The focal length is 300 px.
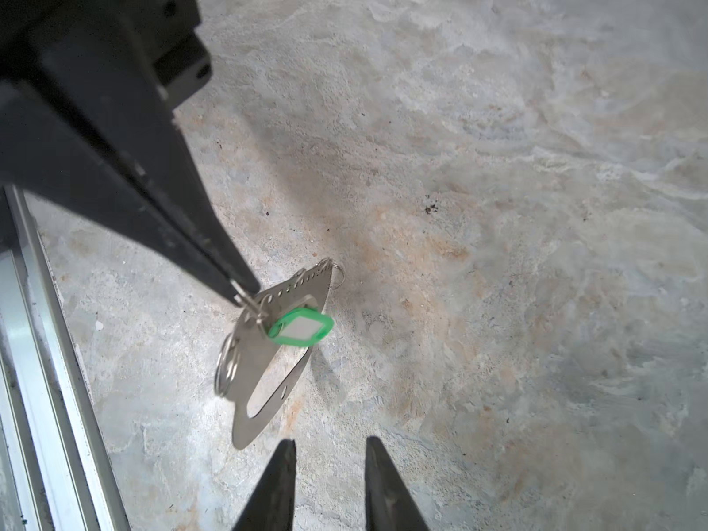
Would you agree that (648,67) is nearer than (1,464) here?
No

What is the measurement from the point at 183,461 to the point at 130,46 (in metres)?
0.245

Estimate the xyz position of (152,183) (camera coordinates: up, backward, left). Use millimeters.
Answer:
(20, -76, 54)

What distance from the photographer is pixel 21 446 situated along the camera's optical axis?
0.649ft

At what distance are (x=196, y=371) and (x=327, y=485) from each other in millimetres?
130

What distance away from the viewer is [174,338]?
0.232m

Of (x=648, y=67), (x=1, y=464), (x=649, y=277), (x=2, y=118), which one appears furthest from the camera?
(x=648, y=67)

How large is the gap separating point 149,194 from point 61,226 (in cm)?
28.5

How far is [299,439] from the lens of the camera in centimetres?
21.5

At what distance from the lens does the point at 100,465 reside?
0.200 metres

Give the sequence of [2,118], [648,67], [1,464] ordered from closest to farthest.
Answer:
[2,118] < [1,464] < [648,67]

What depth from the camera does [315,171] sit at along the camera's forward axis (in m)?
0.288

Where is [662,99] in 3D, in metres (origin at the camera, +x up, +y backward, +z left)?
(0.146, -0.328, -0.290)

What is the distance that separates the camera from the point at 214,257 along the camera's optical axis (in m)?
0.092

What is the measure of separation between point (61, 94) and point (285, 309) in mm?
94

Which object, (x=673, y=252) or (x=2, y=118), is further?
(x=673, y=252)

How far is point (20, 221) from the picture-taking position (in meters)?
0.255

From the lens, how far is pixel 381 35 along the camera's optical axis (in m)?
0.344

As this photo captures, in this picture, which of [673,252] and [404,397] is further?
[673,252]

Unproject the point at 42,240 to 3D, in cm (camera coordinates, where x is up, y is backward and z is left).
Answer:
(2.3, -25.3, 29.2)

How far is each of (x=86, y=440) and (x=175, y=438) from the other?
0.070 m

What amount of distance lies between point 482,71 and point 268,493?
1.259ft

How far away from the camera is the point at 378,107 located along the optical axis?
1.029 feet
